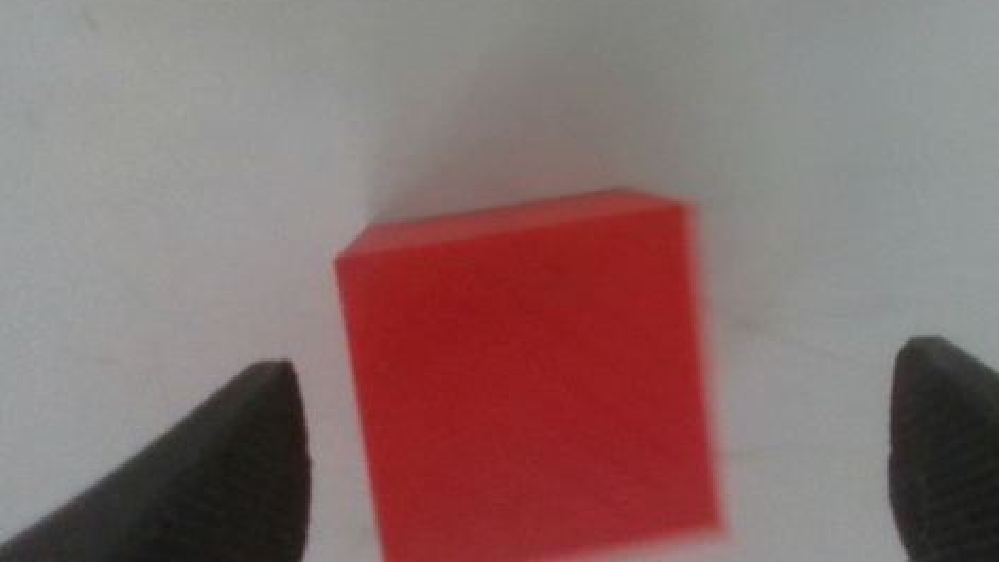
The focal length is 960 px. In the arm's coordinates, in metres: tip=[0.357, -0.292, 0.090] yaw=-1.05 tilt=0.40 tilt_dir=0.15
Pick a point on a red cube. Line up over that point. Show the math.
Red cube: at (527, 372)
Going straight down, the gripper lands at: (584, 371)
Gap right in the picture ≈ -0.009 m
Gap up in the picture ≈ 0.001 m
Picture right, in the arm's axes = (cos(yaw), sin(yaw)) = (cos(-1.05), sin(-1.05)) = (0.498, -0.867)
Picture up, in the arm's axes = (-sin(yaw), cos(yaw)) = (0.867, 0.498)
Move = gap right × picture right + gap up × picture up = -0.009 × (0.498, -0.867) + 0.001 × (0.867, 0.498) = (-0.004, 0.008) m
Target = tip + move = (0.357, -0.292) + (-0.004, 0.008) = (0.353, -0.284) m
Distance to move = √((-0.004)² + 0.008²) = 0.009 m
Lined up already (within 0.02 m)? 0.009 < 0.02, so yes
